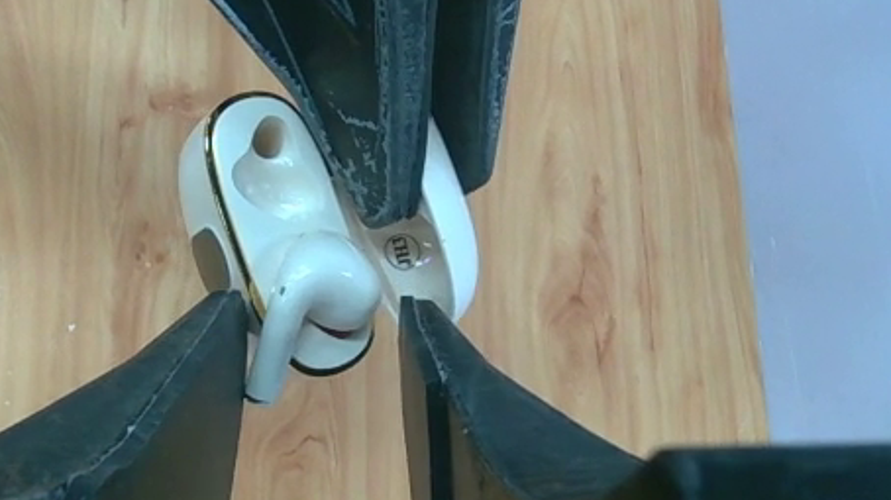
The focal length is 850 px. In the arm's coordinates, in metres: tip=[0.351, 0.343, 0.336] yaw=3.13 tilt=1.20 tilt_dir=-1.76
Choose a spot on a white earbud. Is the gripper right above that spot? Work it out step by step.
White earbud: pixel (313, 299)
Where the gripper would land: (322, 320)
Offset right in the picture ~ -0.005 m
Offset up in the picture ~ 0.003 m
Picture right, in the arm's axes = (cos(yaw), sin(yaw)) = (cos(3.13), sin(3.13)) = (-1.000, 0.012)
Picture up, in the arm's axes = (-sin(yaw), cos(yaw)) = (-0.012, -1.000)
Move = offset right * picture right + offset up * picture up = -0.005 * (-1.000, 0.012) + 0.003 * (-0.012, -1.000) = (0.005, -0.003) m
Goal = tip + move = (0.351, 0.343) + (0.005, -0.003) = (0.356, 0.340) m
Length of the move = sqrt(0.005**2 + (-0.003)**2) = 0.006 m
Lined up (within 0.02 m)? 0.006 < 0.02, so yes
